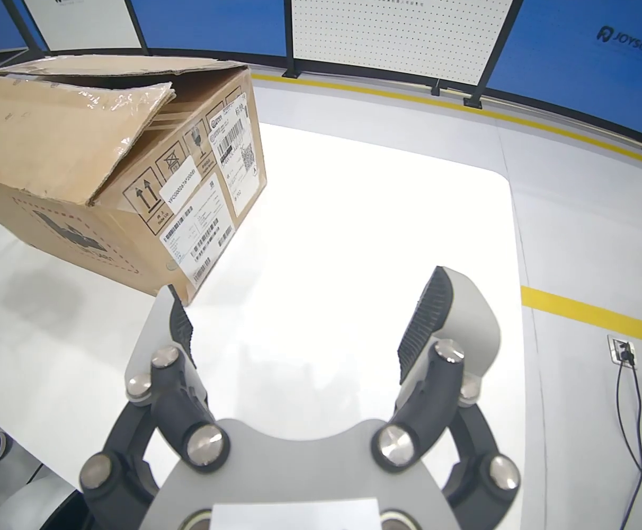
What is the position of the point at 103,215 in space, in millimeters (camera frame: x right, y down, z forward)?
(-154, -34, 172)

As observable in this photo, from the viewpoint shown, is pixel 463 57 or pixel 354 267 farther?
pixel 463 57

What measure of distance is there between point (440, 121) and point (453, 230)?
5.890 feet

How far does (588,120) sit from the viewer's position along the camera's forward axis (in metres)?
1.72

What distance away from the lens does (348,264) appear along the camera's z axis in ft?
1.07

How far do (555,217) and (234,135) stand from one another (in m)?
1.64

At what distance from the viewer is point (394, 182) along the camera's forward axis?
1.340 ft

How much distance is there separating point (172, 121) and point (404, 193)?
1.046 ft

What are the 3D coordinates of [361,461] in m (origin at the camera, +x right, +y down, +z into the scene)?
(0.009, 0.044, 0.057)

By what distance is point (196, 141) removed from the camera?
0.756ft

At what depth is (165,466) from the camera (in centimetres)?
21.4

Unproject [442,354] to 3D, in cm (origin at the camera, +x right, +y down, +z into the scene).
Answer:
(3.5, 2.6, 7.5)

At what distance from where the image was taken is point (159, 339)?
0.09 metres

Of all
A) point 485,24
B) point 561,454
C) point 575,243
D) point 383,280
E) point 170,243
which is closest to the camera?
point 170,243

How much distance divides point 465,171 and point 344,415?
41.3cm

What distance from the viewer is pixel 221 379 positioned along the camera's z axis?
0.25 m

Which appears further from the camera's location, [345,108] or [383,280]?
[345,108]

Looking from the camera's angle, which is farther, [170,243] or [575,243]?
[575,243]

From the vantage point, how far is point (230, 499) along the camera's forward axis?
50 millimetres

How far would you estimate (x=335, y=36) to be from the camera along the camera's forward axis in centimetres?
183.9

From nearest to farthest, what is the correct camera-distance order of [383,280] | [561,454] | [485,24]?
1. [383,280]
2. [561,454]
3. [485,24]

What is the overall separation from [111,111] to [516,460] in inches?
17.57

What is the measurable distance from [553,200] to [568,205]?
0.263 ft
